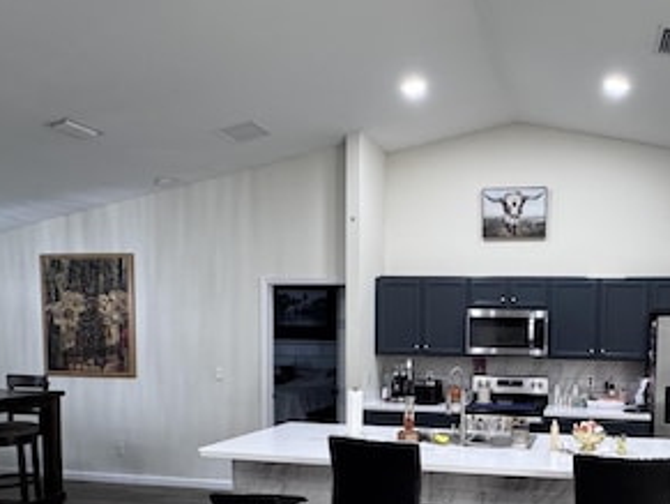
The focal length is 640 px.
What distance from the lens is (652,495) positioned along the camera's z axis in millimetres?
2430

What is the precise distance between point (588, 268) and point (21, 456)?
16.7 ft

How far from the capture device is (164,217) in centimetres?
707

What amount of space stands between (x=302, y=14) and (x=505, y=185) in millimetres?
2749

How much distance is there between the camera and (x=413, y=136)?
20.7 ft

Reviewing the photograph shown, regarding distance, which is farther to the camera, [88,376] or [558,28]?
[88,376]

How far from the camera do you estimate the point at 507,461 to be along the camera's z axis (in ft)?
10.2

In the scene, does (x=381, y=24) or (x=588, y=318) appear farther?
(x=588, y=318)

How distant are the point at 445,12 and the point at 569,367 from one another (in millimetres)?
3215

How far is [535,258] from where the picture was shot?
5.93 m

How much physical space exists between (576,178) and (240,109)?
9.69ft

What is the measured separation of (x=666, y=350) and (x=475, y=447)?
226 centimetres

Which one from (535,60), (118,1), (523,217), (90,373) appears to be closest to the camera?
(118,1)

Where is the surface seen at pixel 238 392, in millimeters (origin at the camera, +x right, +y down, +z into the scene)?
(-888, 1410, 6549)

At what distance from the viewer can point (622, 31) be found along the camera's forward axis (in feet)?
12.5

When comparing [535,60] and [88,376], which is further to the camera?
[88,376]

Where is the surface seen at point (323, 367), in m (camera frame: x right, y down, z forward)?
(-0.07, 1.14, 6.35)

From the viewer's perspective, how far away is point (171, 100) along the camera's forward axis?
508 centimetres

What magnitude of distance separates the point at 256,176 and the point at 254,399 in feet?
7.08

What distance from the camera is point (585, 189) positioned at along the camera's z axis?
19.1 feet

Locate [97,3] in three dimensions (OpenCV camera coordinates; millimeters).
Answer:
(-1115, -1203, 3942)

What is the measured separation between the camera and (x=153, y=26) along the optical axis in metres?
4.17

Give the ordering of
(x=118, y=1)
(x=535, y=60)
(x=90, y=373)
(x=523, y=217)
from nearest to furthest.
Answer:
(x=118, y=1) → (x=535, y=60) → (x=523, y=217) → (x=90, y=373)
